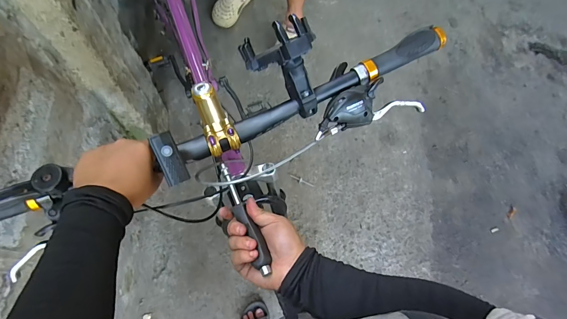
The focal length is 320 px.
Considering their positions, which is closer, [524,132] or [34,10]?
[34,10]

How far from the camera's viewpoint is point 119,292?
1.046 meters

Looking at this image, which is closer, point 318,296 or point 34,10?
point 318,296

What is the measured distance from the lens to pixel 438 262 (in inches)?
50.07

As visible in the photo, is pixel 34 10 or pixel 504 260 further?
pixel 504 260

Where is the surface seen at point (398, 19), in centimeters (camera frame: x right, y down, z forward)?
(63.2, -77.0, 175.6)

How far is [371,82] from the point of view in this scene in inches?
18.02

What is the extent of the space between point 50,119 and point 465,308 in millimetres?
853

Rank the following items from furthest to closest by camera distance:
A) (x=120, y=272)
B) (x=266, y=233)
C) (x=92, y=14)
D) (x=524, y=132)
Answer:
(x=524, y=132) > (x=120, y=272) > (x=92, y=14) > (x=266, y=233)

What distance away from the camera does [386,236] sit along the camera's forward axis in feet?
4.345

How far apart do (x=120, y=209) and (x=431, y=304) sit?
13.07 inches

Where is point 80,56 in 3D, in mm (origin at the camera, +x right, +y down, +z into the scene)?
(-495, -252, 779)

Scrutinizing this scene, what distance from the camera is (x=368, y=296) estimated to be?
337 millimetres

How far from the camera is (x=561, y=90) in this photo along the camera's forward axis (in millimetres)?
1606

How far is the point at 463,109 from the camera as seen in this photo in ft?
5.099

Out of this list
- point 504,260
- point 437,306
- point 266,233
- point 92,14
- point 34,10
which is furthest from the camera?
point 504,260

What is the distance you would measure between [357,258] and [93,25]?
116.9 cm

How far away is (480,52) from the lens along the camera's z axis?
1697 millimetres

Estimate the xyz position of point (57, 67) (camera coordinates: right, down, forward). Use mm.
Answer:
(-535, -218, 755)

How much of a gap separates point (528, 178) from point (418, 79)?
2.187 feet

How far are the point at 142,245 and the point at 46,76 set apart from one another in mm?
751

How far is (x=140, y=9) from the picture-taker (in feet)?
4.366

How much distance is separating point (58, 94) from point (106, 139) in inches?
10.02
